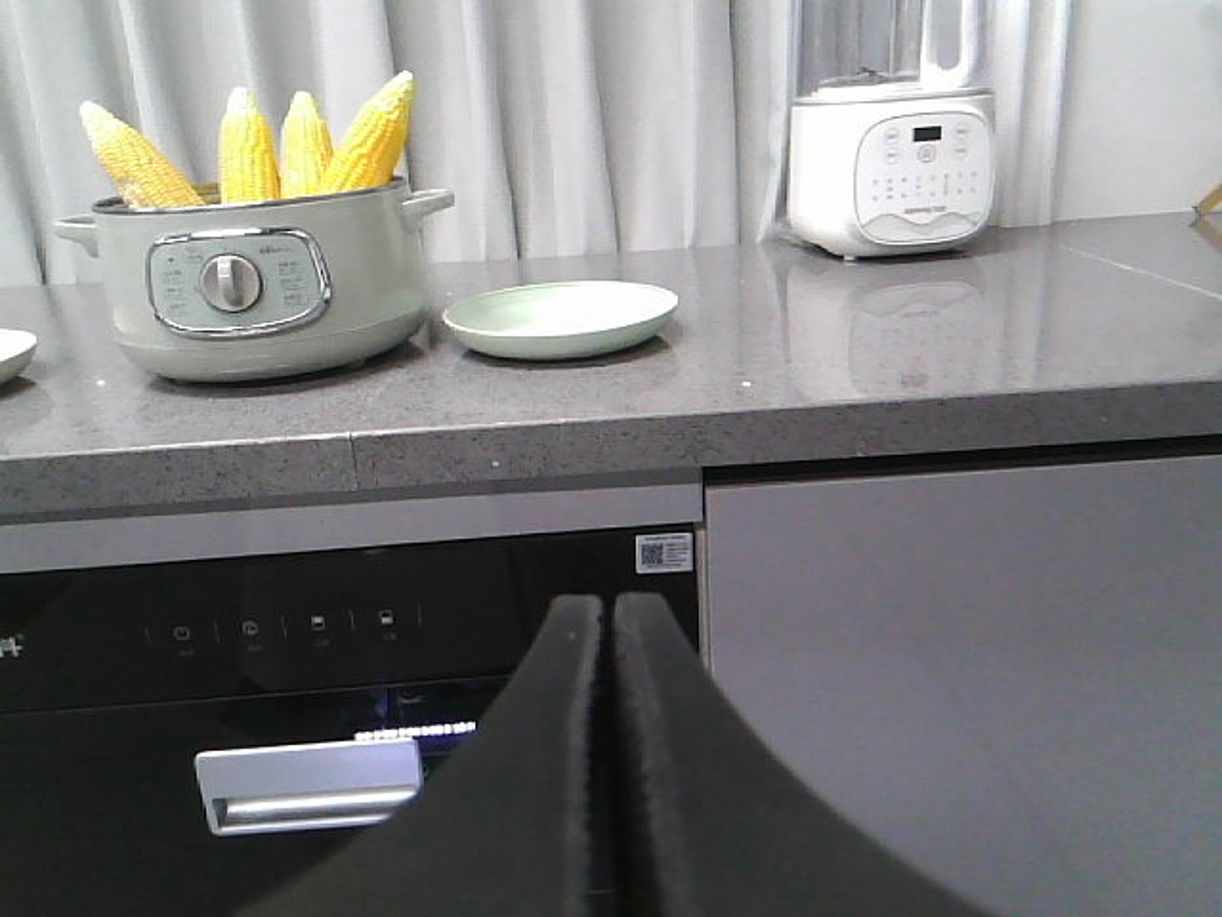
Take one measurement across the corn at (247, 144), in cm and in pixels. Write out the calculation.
Actual span ≈ 4.4 cm
Edge pixels: (218, 148), (271, 142)
Span in pixels = √((271 - 218)² + (148 - 142)²) = 53 px
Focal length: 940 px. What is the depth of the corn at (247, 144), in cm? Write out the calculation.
Depth = focal length × actual span / span in pixels = 940 × 4.4 / 53 = 78.0 cm
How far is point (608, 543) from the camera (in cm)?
66.1
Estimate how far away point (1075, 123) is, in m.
1.18
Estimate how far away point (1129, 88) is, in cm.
116.9
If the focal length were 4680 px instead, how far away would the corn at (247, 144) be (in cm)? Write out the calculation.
Depth = focal length × actual span / span in pixels = 4680 × 4.4 / 53 = 388.5 cm
